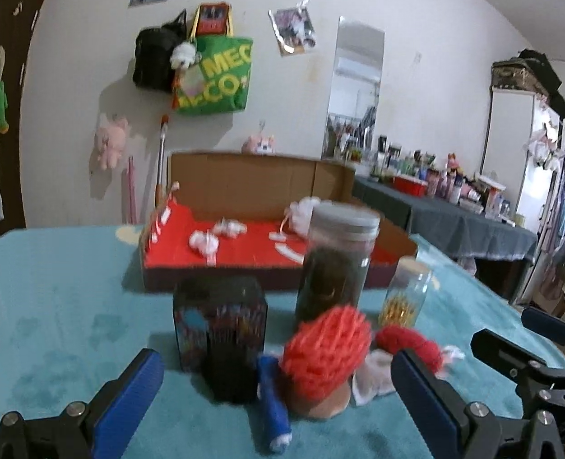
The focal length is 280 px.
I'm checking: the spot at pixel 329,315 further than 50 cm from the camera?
No
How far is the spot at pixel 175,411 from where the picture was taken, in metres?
0.154 m.
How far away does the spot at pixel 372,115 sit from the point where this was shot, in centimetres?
144.1 cm from the camera.
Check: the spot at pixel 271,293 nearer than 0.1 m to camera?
No
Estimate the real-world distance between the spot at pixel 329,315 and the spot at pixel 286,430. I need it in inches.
Just about 3.5 in.
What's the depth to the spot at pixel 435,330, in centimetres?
I'd estimate 28.4 cm.
